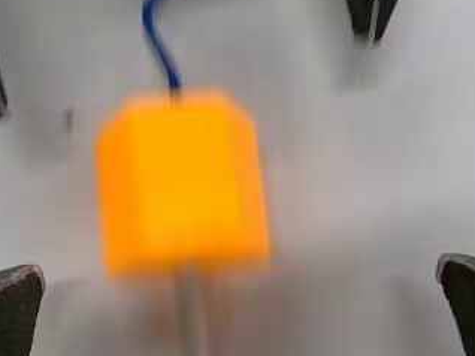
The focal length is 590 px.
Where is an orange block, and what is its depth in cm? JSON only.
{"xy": [178, 159], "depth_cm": 10.0}
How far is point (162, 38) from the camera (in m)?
0.133
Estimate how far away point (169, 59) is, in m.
0.132
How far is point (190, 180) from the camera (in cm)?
9.9
